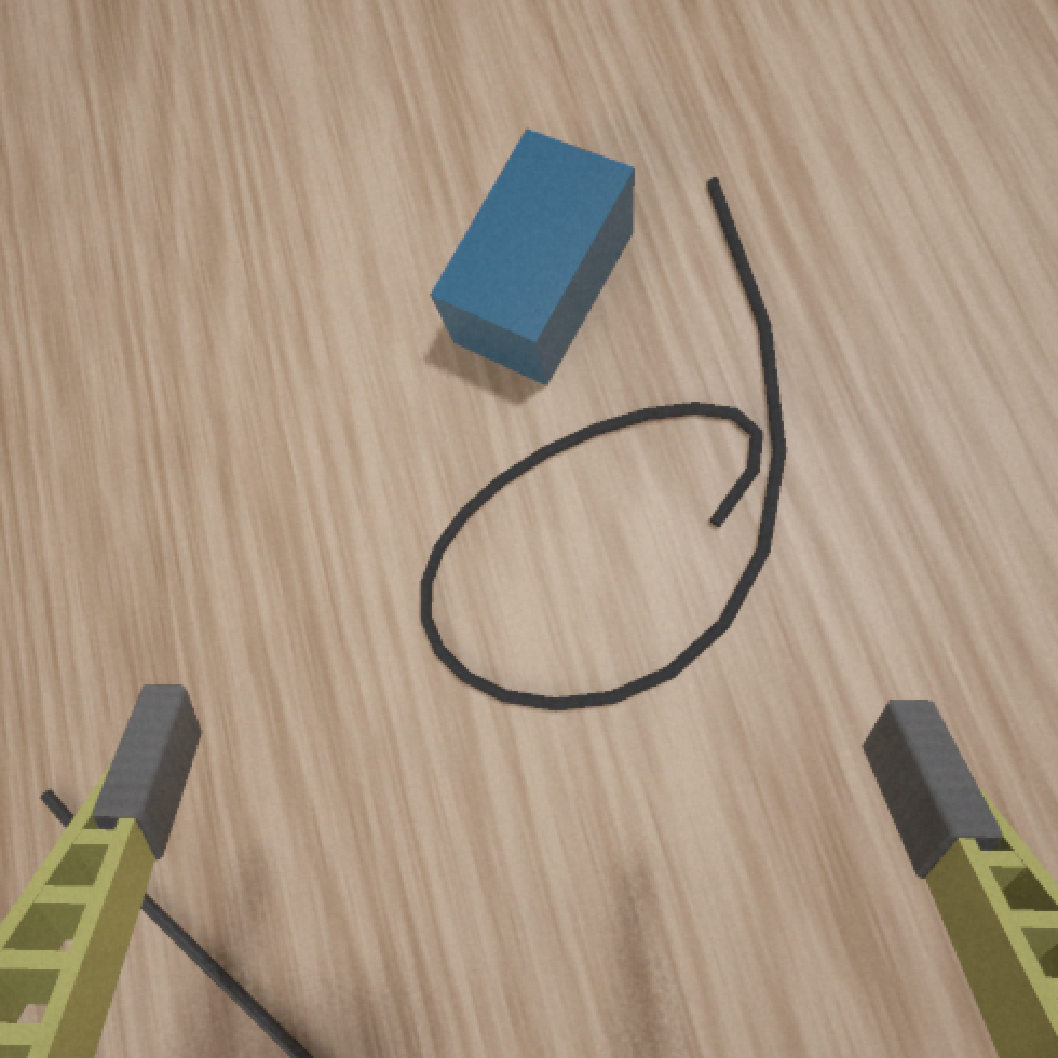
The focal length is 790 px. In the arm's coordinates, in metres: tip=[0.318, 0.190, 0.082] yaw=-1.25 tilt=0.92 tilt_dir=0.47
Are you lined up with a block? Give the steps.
Block: pixel (536, 255)
Where the gripper would land, going straight down: (584, 697)
Gap right in the picture ≈ -0.012 m
Gap up in the picture ≈ 0.153 m
Picture right, in the arm's axes = (cos(yaw), sin(yaw)) = (cos(-1.25), sin(-1.25)) = (0.315, -0.949)
Picture up, in the arm's axes = (-sin(yaw), cos(yaw)) = (0.949, 0.315)
Move = gap right × picture right + gap up × picture up = -0.012 × (0.315, -0.949) + 0.153 × (0.949, 0.315) = (0.141, 0.060) m
Goal = tip + move = (0.318, 0.190) + (0.141, 0.060) = (0.459, 0.250) m
Distance to move = √(0.141² + 0.060²) = 0.153 m
Lined up (within 0.02 m)? 0.153 ≥ 0.02, so no
